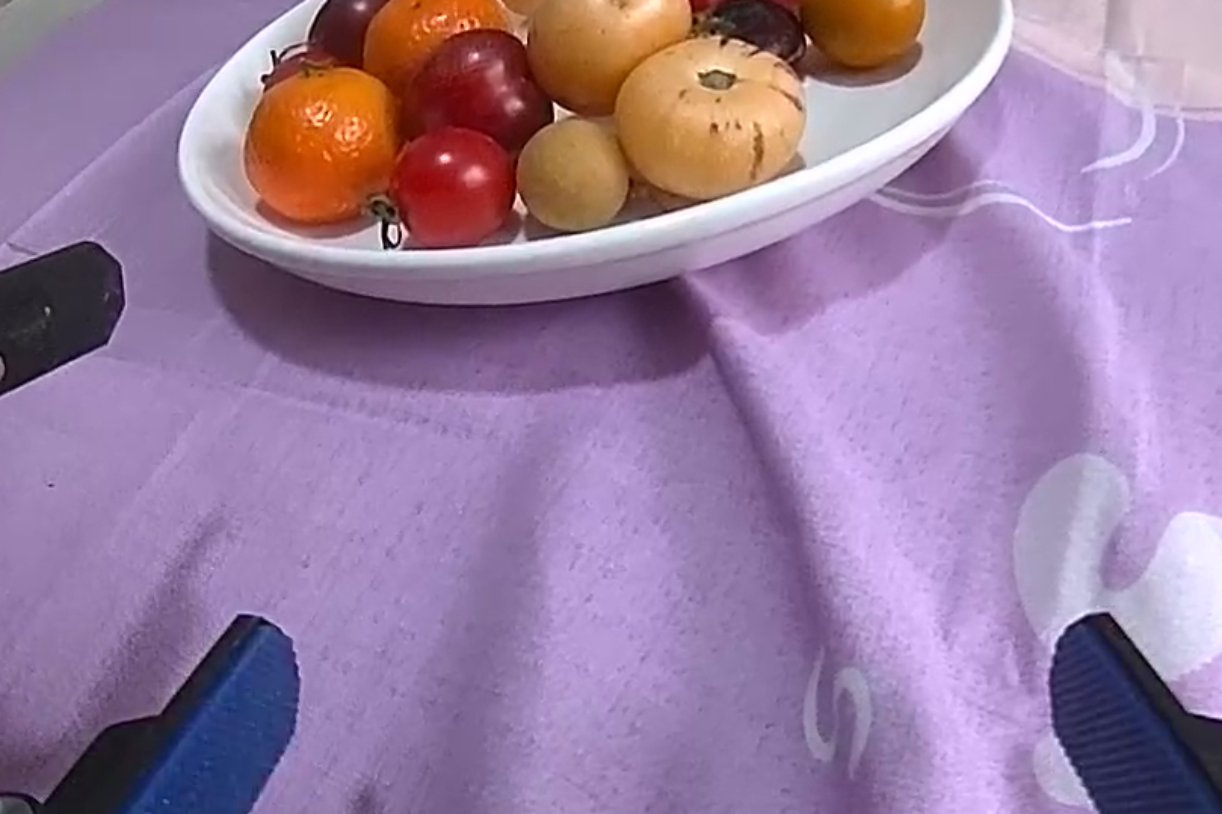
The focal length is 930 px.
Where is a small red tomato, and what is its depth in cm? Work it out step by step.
Location: (455, 180)
Edges: (387, 187), (514, 187)
Span in the image = 514 - 387 = 127 px
True span ≈ 3.2 cm
Distance = focal length · true span / span in the image = 930 · 3.2 / 127 = 23.4 cm
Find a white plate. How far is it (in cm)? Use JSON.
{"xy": [765, 215], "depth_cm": 18.4}
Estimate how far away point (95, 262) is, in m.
0.138
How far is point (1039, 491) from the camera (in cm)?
16.9
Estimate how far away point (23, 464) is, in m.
0.214
